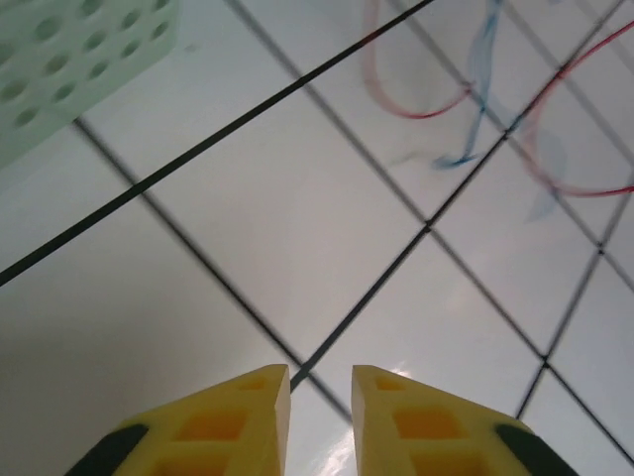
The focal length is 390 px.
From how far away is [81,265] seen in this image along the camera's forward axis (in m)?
0.14

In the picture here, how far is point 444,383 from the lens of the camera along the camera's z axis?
0.19 metres

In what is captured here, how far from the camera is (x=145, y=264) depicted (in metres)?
0.15

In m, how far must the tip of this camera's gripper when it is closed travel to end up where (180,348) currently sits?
0.07

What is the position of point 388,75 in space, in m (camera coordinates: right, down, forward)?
(0.043, -0.095, 0.226)

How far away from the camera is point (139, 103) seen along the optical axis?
6.51 inches

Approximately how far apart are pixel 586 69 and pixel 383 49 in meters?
0.20

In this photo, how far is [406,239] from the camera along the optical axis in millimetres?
200

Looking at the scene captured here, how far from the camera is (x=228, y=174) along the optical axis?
0.17 meters

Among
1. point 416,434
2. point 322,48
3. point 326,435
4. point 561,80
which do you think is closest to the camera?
point 416,434

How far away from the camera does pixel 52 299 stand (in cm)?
13.5

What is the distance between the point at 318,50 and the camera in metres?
0.21

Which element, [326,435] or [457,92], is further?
[457,92]

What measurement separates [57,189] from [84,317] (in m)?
0.05

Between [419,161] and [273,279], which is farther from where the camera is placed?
[419,161]

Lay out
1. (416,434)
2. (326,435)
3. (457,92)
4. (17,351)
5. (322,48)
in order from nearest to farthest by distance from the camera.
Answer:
(416,434) < (17,351) < (326,435) < (322,48) < (457,92)

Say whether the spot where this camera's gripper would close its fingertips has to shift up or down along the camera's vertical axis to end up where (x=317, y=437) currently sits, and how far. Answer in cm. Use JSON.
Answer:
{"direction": "down", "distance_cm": 4.5}

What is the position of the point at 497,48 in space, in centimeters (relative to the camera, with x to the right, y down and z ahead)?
(13.0, -13.6, 27.5)

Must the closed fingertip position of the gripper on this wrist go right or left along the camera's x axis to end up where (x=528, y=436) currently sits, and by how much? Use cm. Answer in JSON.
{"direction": "right", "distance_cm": 3.3}

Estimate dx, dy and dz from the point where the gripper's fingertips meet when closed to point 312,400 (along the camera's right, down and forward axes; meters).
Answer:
(-0.002, 0.031, 0.066)

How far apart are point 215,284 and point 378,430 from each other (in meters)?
0.11

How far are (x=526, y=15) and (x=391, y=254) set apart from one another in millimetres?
246

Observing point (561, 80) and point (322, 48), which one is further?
point (561, 80)

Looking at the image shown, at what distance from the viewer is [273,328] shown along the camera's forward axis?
16.2cm

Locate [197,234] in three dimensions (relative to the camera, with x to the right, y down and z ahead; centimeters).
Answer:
(-4.8, -0.2, 16.0)

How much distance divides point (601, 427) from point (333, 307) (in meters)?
0.17
